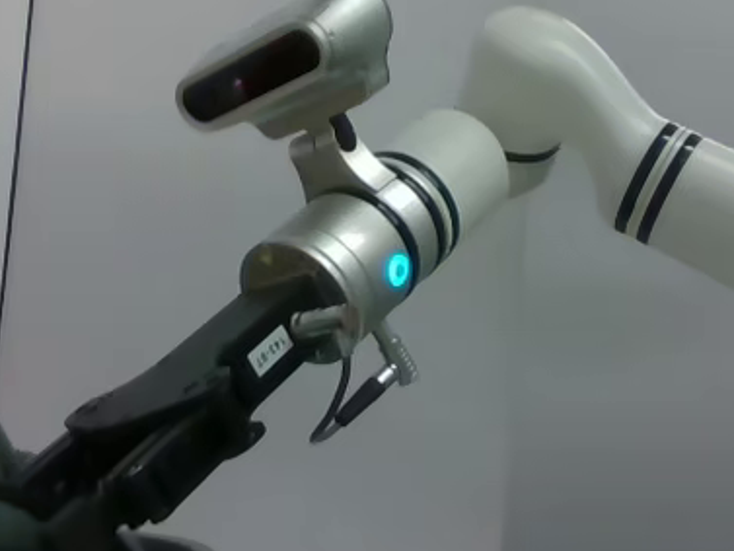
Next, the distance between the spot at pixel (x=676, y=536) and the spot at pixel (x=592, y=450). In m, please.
Straight line: 0.13 m.
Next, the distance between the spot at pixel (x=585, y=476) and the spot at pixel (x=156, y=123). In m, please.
Straight line: 0.71 m.
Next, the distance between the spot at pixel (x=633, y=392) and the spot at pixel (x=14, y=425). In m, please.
Straight line: 0.74 m.
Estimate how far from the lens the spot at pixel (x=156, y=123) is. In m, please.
That's 0.91 m.
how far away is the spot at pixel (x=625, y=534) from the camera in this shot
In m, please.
Somewhere near 1.37 m.
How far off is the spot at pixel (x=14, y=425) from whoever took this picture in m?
Estimated at 0.91 m.
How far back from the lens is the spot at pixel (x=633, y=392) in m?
Somewhere near 1.37 m.
